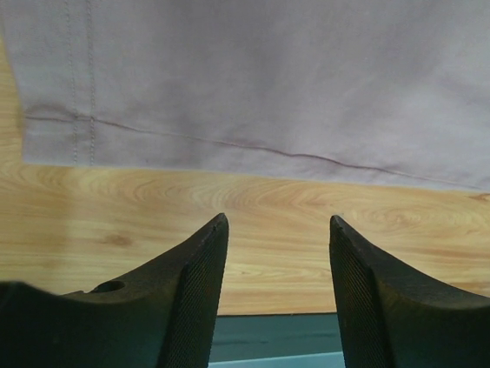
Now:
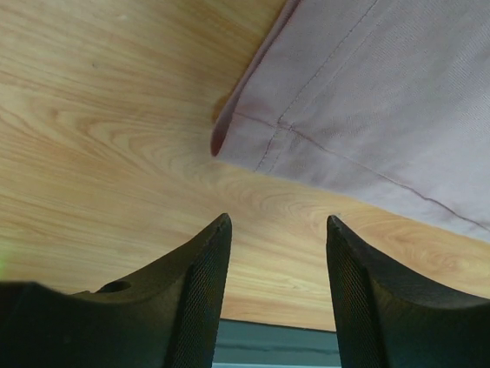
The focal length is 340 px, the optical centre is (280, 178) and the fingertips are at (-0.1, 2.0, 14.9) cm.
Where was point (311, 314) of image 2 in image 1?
[288, 298]
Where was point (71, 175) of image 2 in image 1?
out of view
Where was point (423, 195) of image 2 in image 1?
[287, 152]
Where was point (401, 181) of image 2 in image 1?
[248, 143]
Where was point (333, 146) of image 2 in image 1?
[145, 126]
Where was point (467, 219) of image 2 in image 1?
[363, 167]
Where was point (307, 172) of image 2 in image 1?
[137, 155]
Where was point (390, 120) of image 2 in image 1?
[186, 87]
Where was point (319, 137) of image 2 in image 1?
[125, 121]
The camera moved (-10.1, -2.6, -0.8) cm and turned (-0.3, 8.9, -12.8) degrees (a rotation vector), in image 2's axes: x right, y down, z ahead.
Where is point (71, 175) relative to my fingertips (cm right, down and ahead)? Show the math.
In image 1: out of view, so can't triangulate
Depth by eye: about 14.7 cm
Right of the camera = (x - centre x) * depth / focal length = (71 - 280) * 14.7 / 340 = -9.0 cm
Down from the camera = (y - centre y) * depth / focal length = (175 - 178) * 14.7 / 340 = -0.1 cm
Offset = (right, down, depth) - fingertips = (-9.0, -0.1, 14.7) - (-0.1, 2.0, 14.9) = (-8.9, -2.1, -0.2) cm
Would the fingertips close on that exact spot? no
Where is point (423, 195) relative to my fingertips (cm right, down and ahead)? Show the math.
In image 1: (287, 152)
Lens distortion: small
Without the rotation = (287, 152) rotated by (0.3, -8.9, 12.8) degrees = (240, 146)
Parallax in x = 240 - 423 = -183 px
Pixels from centre = 240 - 280 = -40 px
Depth = (focal length * move right - pixels from centre * move ahead) / parallax = (340 * (-10.1) - (-40) * (-0.8)) / (-183) = (-3434 - 32) / (-183) = -3466 / (-183) = 18.9 cm
Right of the camera = (x - centre x) * depth / focal length = (423 - 280) * 18.9 / 340 = 7.9 cm
Down from the camera = (y - centre y) * depth / focal length = (195 - 178) * 18.9 / 340 = 0.9 cm
Offset = (right, down, depth) - fingertips = (7.9, 0.9, 18.9) - (-0.1, 2.0, 14.9) = (8.0, -1.1, 4.0) cm
Would the fingertips close on that exact spot? no
